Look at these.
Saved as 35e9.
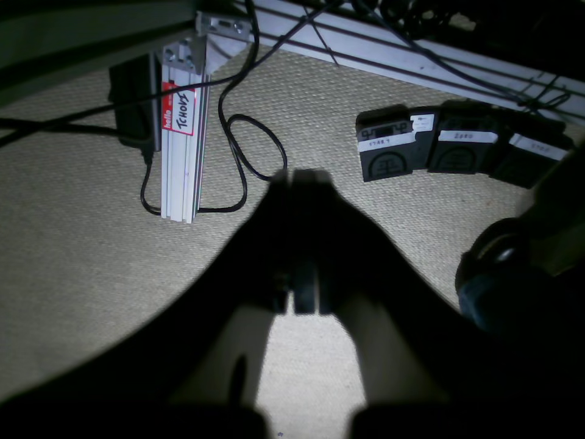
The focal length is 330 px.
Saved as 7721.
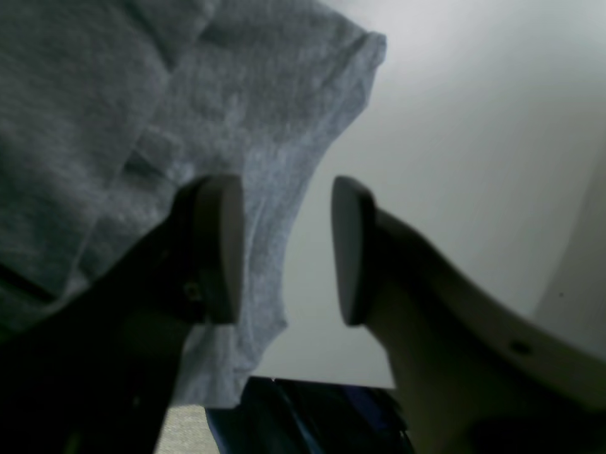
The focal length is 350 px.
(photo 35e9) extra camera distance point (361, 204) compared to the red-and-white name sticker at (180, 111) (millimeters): 134
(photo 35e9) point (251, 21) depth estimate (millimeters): 446
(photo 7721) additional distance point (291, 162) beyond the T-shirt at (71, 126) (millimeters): 64
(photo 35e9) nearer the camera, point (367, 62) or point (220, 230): point (367, 62)
